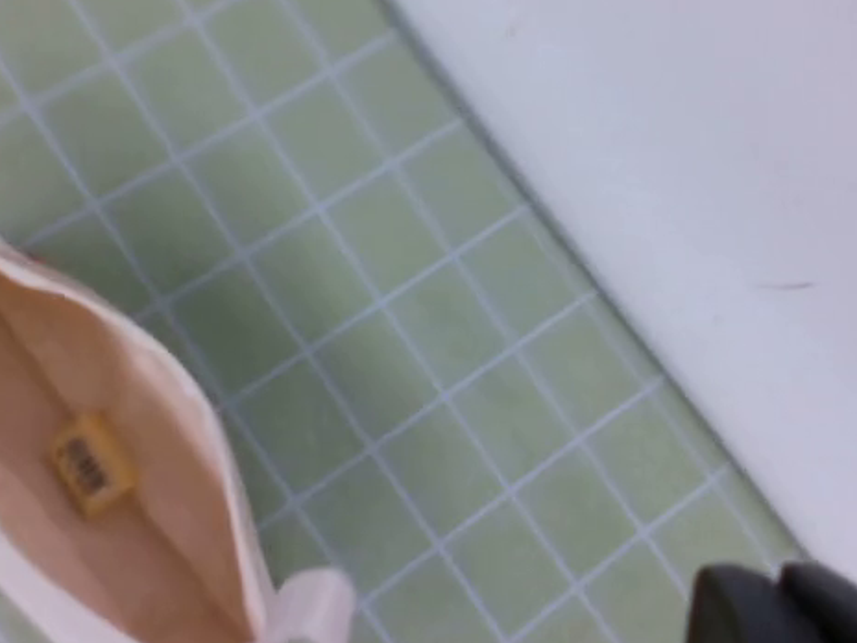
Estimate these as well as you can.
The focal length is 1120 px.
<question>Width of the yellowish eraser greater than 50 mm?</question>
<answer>nope</answer>
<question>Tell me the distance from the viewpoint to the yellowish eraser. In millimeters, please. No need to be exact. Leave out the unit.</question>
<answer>431</answer>
